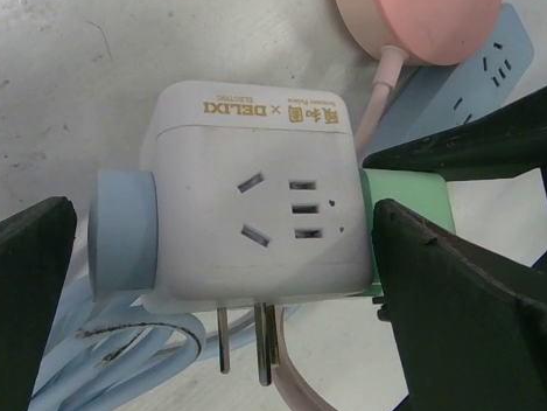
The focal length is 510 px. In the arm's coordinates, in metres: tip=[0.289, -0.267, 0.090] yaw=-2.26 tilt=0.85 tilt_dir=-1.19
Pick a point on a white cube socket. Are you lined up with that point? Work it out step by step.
White cube socket: pixel (249, 196)
Spot straight below the gripper: (221, 207)
Offset right in the image ≈ -0.003 m
Offset up in the image ≈ 0.009 m
Image right, in the arm's axes = (cos(yaw), sin(yaw)) = (cos(-2.26), sin(-2.26)) = (-0.636, -0.772)
Image up, in the arm's axes = (-sin(yaw), cos(yaw)) = (0.772, -0.636)
Move = offset right * image right + offset up * image up = -0.003 * (-0.636, -0.772) + 0.009 * (0.772, -0.636) = (0.009, -0.003) m
Target = tip + move = (0.289, -0.267) + (0.009, -0.003) = (0.298, -0.270) m
Distance to move = sqrt(0.009^2 + (-0.003)^2) = 0.009 m
Lined up (within 0.02 m)? 0.009 < 0.02, so yes
